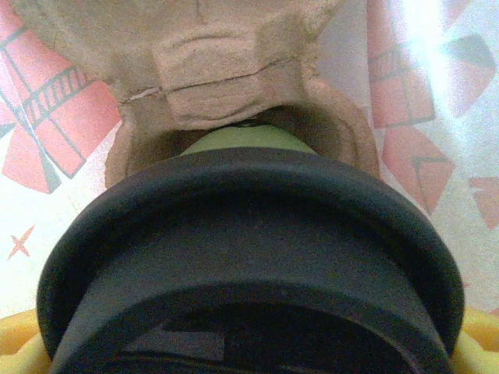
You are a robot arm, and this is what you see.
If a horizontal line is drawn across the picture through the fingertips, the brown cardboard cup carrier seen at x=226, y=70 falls above it.
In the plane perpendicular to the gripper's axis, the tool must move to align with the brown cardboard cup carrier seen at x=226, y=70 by 0.8 centimetres left and 6.5 centimetres up.
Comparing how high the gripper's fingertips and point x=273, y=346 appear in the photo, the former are higher.
